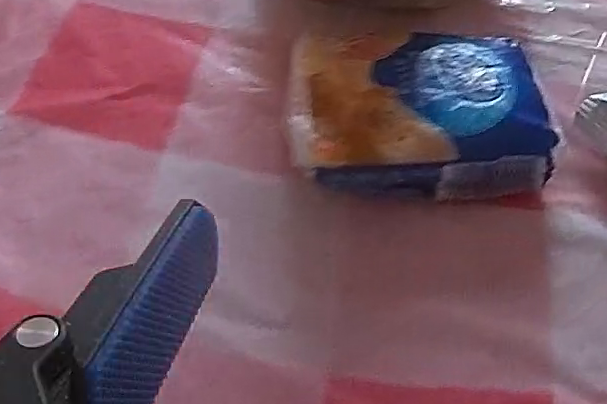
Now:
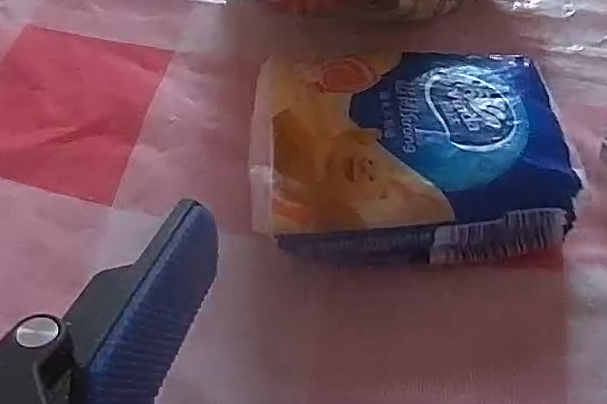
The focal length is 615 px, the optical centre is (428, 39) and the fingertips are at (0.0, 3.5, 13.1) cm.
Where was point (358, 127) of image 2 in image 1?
[379, 86]
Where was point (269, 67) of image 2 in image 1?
[302, 39]
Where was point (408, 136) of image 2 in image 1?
[420, 93]
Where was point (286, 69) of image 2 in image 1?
[317, 41]
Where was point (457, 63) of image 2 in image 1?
[457, 41]
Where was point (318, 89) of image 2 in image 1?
[345, 57]
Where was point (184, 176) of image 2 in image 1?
[226, 130]
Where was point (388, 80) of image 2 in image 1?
[402, 51]
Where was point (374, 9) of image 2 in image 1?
out of view
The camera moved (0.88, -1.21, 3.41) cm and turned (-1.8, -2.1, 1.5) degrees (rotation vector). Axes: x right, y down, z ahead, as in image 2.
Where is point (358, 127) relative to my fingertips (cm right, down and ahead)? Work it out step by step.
In image 1: (379, 86)
Lens distortion: small
Corrected for the turn = (379, 86) rotated by (1.8, 2.1, -1.5) degrees = (403, 67)
Parallax in y = 67 - 127 = -60 px
Pixels from centre = 67 - 39 = 28 px
Depth = (focal length · move down - pixels from centre · move ahead) / parallax = (615 · (-1.21) - 28 · 3.41) / (-60) = (-744.15 - 95.48) / (-60) = -839.63 / (-60) = 14.0 cm
Right of the camera = (x - centre x) · depth / focal length = (358 - 428) · 14.0 / 615 = -1.6 cm
Down from the camera = (y - centre y) · depth / focal length = (127 - 39) · 14.0 / 615 = 2.0 cm
Offset = (right, down, depth) - fingertips = (-1.6, 2.0, 14.0) - (0.0, 3.5, 13.1) = (-1.6, -1.5, 0.9) cm
Between the fingers? maybe
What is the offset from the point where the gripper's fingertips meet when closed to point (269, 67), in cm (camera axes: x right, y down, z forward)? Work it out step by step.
In image 1: (302, 39)
Lens distortion: small
Corrected for the turn = (302, 39) rotated by (1.8, 2.1, -1.5) degrees = (325, 23)
Parallax in x = 325 - 269 = 56 px
Pixels from centre = 325 - 428 = -103 px
Depth = (focal length · move right - pixels from centre · move ahead) / parallax = (615 · 0.88 - (-103) · 3.41) / 56 = (541.2 - (-351.23)) / 56 = 892.43 / 56 = 15.9 cm
Right of the camera = (x - centre x) · depth / focal length = (269 - 428) · 15.9 / 615 = -4.1 cm
Down from the camera = (y - centre y) · depth / focal length = (67 - 39) · 15.9 / 615 = 0.7 cm
Offset = (right, down, depth) - fingertips = (-4.1, 0.7, 15.9) - (0.0, 3.5, 13.1) = (-4.1, -2.8, 2.8) cm
Between the fingers? no
